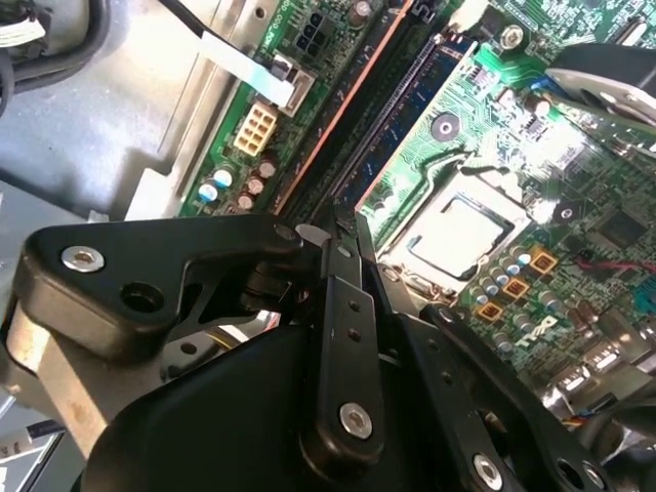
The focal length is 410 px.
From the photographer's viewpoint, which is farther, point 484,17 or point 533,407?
point 484,17

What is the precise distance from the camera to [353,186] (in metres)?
0.178

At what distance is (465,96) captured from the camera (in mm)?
163

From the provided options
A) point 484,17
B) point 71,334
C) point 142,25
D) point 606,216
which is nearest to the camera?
point 71,334

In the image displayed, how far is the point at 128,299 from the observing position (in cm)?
7.0

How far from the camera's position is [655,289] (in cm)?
20.9

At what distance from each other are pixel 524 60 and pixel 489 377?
4.92 inches

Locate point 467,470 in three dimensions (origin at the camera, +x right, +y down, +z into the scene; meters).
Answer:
(0.022, 0.035, 0.062)

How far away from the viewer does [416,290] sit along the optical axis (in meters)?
0.211

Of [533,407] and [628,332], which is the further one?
[628,332]

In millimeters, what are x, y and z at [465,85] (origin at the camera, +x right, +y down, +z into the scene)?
(55, -64, 161)

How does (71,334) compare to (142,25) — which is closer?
(71,334)

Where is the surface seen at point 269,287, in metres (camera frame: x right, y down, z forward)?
(-0.016, 0.011, 0.109)

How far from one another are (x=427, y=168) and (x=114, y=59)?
0.142 metres

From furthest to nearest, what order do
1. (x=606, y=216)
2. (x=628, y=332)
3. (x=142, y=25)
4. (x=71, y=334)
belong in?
(x=628, y=332)
(x=606, y=216)
(x=142, y=25)
(x=71, y=334)

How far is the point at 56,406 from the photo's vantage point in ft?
0.216

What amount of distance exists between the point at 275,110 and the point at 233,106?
0.066 ft

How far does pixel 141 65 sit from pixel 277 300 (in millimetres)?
128

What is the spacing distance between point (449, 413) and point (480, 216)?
132 mm

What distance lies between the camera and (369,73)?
15.2 centimetres

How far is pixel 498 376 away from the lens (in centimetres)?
9.9

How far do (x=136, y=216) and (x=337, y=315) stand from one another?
14.7 cm

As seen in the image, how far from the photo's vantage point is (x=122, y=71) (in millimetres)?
173
